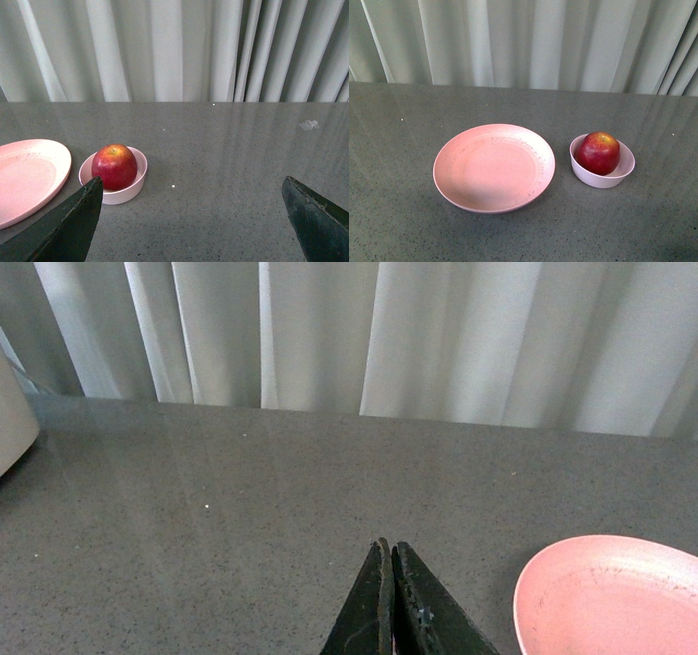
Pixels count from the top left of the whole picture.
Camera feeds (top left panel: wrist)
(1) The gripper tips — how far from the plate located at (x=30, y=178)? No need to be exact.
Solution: 438 millimetres
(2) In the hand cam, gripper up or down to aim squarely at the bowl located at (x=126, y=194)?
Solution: down
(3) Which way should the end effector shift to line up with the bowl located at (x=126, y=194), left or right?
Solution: left
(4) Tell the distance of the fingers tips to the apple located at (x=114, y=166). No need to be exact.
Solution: 271 millimetres
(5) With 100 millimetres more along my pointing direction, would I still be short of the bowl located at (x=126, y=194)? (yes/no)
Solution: yes
